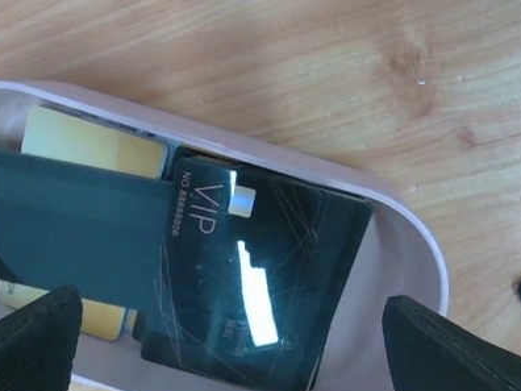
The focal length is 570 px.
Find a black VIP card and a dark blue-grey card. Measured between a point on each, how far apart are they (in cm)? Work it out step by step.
Black VIP card: pixel (259, 274), depth: about 21.7 cm
Dark blue-grey card: pixel (61, 229), depth: about 22.6 cm
Difference in the image plane: about 8.0 cm
Depth difference = 22.6 - 21.7 = 0.9 cm
Total distance = sqrt(difference in the image plane^2 + depth difference^2) = sqrt(8.0^2 + 0.9^2) = 8.1 cm
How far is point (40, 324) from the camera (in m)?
0.119
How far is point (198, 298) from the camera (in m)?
0.223
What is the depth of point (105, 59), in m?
0.223
